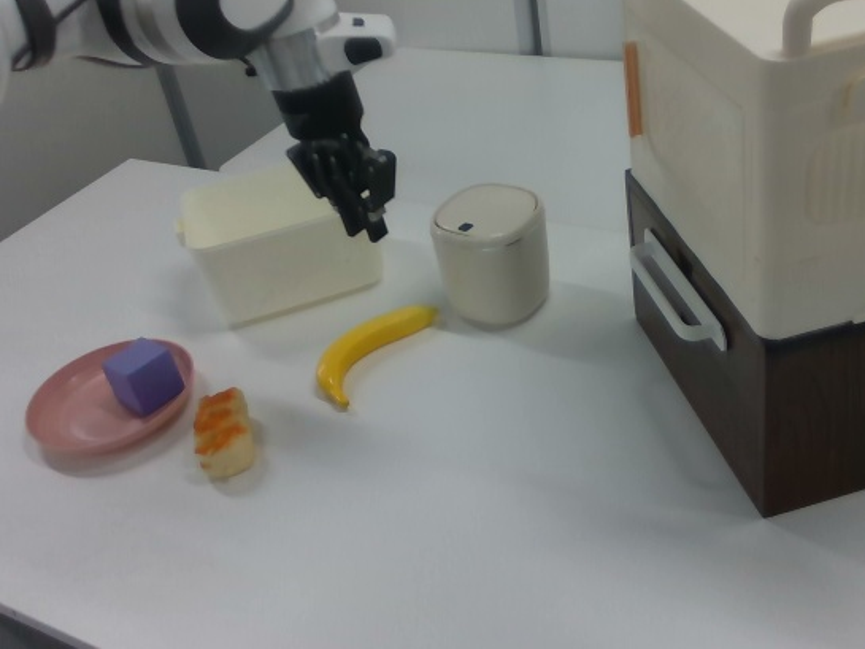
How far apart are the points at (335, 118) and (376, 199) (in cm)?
8.6
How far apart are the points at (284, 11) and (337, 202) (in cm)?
22.7
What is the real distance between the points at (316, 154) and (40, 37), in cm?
26.5
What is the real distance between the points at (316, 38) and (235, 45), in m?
0.095
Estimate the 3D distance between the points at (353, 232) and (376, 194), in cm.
9.1
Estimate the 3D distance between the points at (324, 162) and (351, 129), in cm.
5.9
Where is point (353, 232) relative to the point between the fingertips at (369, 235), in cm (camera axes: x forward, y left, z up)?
0.4, 1.7, 0.3
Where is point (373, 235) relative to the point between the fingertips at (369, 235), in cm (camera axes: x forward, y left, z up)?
-2.4, -0.8, -0.1
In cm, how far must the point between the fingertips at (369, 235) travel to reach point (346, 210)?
3.4
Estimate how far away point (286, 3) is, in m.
0.784
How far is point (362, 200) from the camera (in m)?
0.932
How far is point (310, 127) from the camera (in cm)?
87.8
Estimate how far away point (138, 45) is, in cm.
76.7
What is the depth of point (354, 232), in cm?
98.9
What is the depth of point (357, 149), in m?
0.897
